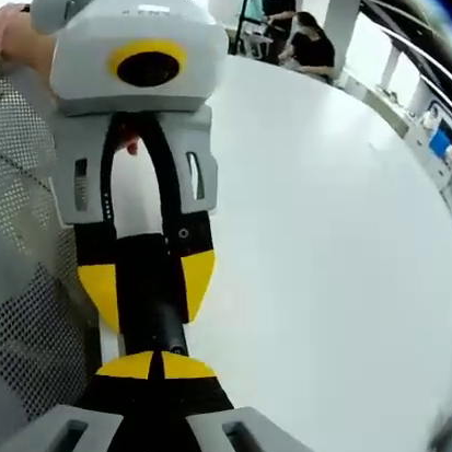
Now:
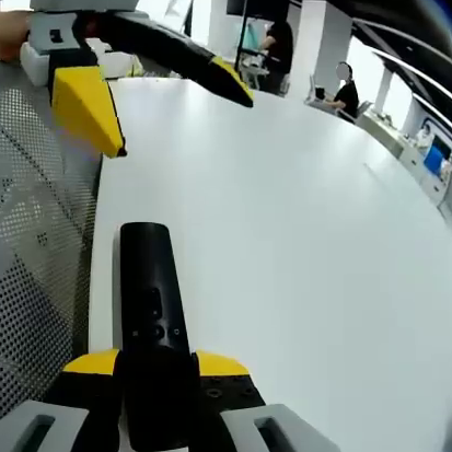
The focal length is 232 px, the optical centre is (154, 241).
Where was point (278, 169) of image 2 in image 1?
[279, 154]
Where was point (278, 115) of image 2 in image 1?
[280, 93]
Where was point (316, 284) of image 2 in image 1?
[309, 280]
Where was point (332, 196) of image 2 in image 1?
[332, 184]
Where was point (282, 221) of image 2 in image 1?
[280, 213]
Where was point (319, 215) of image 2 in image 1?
[317, 206]
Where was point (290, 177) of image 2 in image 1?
[291, 164]
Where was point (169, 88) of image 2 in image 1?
hidden
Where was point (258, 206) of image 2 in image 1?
[257, 197]
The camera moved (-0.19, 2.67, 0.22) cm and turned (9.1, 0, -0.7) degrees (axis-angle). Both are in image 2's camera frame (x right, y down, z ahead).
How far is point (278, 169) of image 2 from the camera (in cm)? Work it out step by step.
In image 1: (279, 154)
Lens distortion: too large to triangulate
Depth ≈ 27.0 cm
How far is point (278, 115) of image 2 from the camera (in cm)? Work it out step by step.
In image 1: (280, 93)
Lens distortion: too large to triangulate
Depth ≈ 45.2 cm
